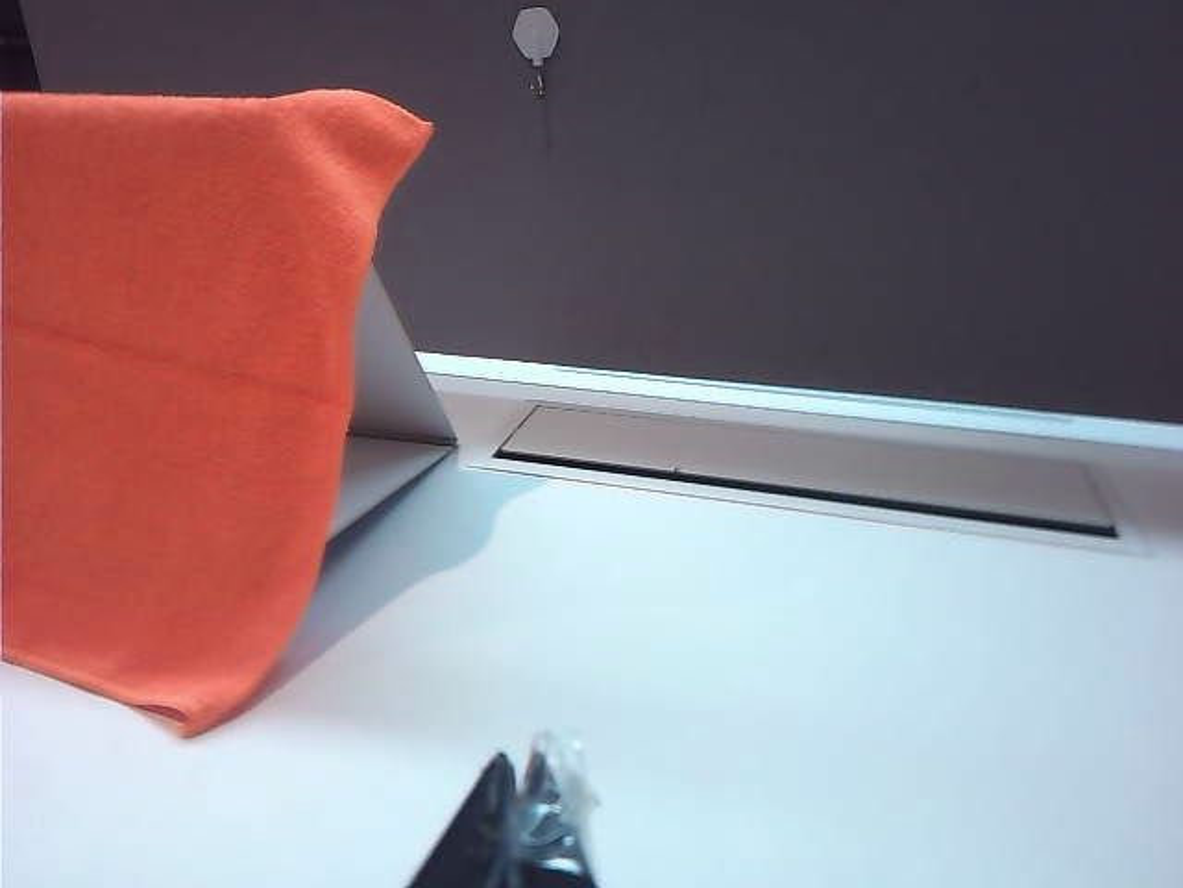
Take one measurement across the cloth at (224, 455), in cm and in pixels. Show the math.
Actual span ≈ 25.0 cm
Endpoints: (224, 98), (224, 720)
Span in the image = 720 − 98 = 622 px
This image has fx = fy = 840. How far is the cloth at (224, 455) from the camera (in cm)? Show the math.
Distance = focal length × actual span ÷ span in the image = 840 × 25.0 ÷ 622 = 33.8 cm
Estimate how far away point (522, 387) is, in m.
0.666
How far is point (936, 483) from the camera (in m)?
0.522
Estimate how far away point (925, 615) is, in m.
0.402
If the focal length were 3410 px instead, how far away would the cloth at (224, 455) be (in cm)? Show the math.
Distance = focal length × actual span ÷ span in the image = 3410 × 25.0 ÷ 622 = 137.1 cm
